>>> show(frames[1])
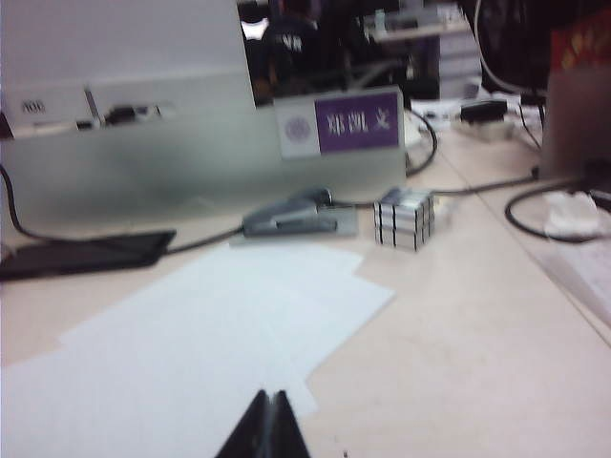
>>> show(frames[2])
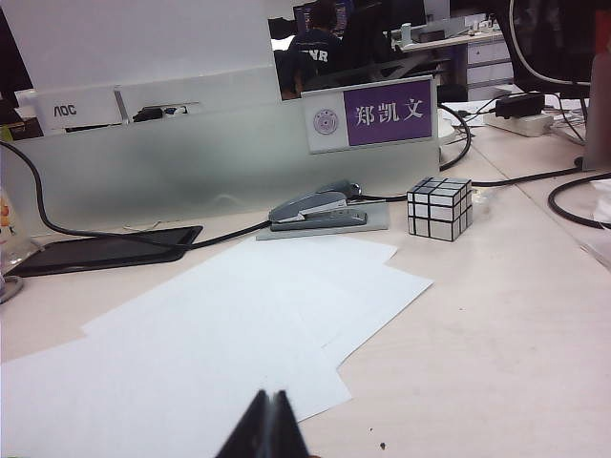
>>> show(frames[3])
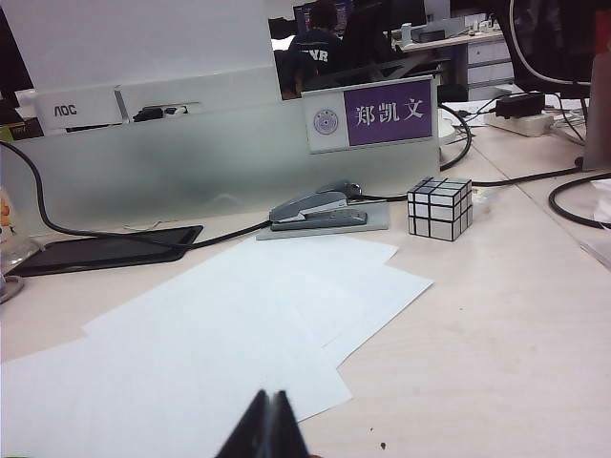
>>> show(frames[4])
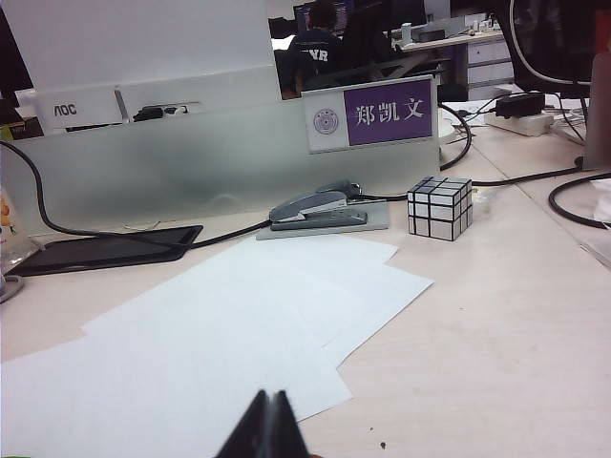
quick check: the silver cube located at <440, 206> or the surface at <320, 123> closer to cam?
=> The silver cube located at <440, 206>
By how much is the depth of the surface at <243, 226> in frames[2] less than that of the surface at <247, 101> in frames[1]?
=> 117 millimeters
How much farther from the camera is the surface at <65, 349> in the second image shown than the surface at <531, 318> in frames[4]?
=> 67 millimeters
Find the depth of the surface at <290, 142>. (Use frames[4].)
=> 656 millimeters
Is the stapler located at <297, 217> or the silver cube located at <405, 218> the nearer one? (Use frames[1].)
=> The silver cube
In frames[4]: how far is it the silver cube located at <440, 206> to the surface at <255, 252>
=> 239 millimeters
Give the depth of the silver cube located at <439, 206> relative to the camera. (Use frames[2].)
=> 505 millimeters
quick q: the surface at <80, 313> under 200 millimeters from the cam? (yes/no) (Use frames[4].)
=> No
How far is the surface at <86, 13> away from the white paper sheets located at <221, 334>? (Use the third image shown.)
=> 683 millimeters
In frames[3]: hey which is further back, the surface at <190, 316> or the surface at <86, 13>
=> The surface at <86, 13>
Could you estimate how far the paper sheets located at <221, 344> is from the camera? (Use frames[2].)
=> 400 millimeters
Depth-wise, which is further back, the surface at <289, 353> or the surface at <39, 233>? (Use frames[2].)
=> The surface at <39, 233>
